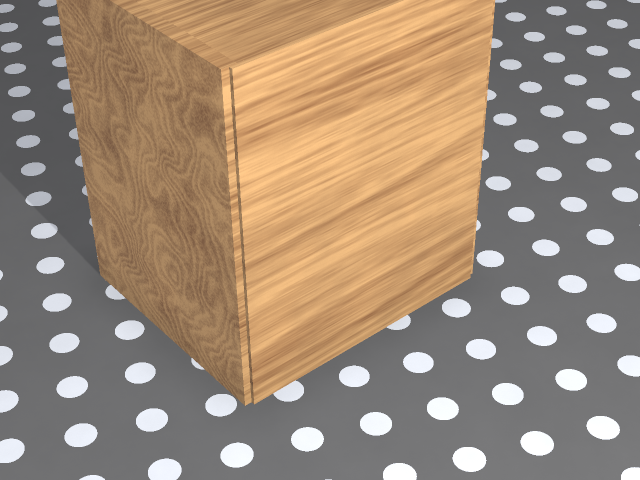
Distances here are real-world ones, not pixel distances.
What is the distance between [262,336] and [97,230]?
8.38 inches

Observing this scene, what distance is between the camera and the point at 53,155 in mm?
1222

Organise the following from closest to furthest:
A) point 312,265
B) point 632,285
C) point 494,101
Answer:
1. point 312,265
2. point 632,285
3. point 494,101

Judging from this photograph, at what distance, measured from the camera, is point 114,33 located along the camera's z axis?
0.84 meters

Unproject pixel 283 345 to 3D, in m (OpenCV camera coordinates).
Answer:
(-0.028, 0.082, 0.919)

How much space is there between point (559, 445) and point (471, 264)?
213mm

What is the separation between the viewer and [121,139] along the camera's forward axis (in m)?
0.91

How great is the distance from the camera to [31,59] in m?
1.39

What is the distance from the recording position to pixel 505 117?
1271mm

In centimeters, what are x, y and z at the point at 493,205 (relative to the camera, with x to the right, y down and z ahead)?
(16.8, -3.3, 114.1)

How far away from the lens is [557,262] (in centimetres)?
106.9

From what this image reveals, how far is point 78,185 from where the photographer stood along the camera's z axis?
3.863ft

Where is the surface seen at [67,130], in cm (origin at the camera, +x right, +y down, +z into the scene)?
(-27.0, -11.7, 126.1)

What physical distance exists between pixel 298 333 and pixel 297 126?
188mm

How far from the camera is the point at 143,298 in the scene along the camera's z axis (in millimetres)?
1004

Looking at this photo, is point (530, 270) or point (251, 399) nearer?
point (251, 399)

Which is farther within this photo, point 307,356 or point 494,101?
point 494,101

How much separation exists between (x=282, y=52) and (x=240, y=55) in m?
0.03

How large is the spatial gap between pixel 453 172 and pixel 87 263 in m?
0.35

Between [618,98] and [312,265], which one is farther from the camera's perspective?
[618,98]

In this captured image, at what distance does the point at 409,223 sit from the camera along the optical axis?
0.95 meters

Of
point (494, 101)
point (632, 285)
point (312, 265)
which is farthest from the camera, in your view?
point (494, 101)

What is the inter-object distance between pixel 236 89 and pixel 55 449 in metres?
0.32
